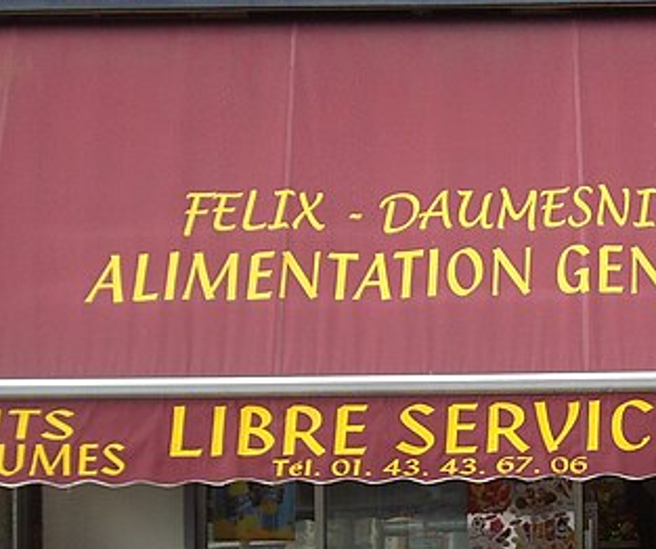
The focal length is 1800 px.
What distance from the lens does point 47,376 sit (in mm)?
8375

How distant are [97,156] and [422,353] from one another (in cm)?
204

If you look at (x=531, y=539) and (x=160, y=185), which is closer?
(x=160, y=185)

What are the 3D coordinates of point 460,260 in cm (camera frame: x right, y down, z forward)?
(63, -7, 858)

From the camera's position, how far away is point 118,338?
8524mm

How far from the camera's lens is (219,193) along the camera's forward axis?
895 cm

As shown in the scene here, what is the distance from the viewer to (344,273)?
28.2 ft

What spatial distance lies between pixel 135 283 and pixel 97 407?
780mm

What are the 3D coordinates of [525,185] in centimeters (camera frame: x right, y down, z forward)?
(96, -43, 877)

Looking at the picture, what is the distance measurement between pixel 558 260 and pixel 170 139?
2.08 m

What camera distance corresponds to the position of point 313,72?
366 inches

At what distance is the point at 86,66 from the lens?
9488mm

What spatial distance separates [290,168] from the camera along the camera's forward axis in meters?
8.98

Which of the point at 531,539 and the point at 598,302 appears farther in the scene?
the point at 531,539

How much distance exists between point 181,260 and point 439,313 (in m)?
1.29

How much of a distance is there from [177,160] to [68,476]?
1.84 m

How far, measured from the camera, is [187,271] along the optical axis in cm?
871

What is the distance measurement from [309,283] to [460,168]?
974 mm

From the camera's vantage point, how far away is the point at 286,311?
27.9 feet

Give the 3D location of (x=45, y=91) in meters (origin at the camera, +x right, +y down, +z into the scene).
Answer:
(-1.44, -0.93, 9.41)
